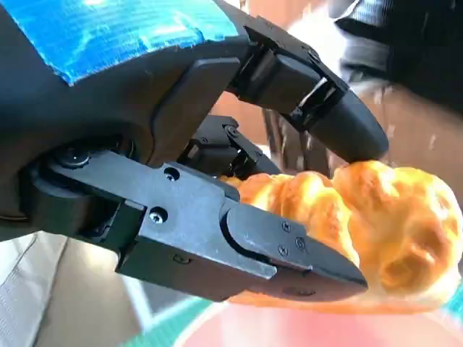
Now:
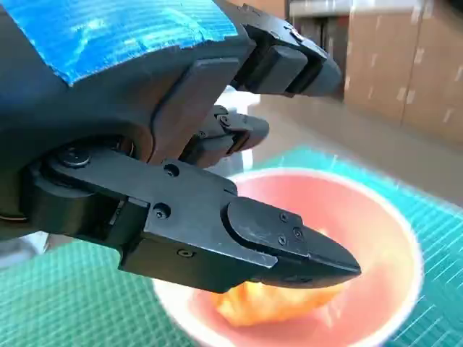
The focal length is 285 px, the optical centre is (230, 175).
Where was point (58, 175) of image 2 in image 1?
on the gripper
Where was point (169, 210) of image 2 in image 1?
on the gripper
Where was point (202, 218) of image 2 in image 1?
moved
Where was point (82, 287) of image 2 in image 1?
out of view
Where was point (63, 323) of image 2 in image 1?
out of view
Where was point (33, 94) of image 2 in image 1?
on the gripper
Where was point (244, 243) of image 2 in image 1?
on the gripper
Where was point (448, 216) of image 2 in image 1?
out of view
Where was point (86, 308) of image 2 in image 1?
out of view
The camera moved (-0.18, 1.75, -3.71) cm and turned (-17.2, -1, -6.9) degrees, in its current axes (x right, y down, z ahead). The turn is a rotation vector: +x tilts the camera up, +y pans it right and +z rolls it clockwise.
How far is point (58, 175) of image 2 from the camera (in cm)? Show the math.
In image 1: it moves with the camera, so can't triangulate
Depth ≈ 5.6 cm
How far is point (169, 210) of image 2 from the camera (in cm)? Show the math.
In image 1: it moves with the camera, so can't triangulate
Depth ≈ 6.7 cm
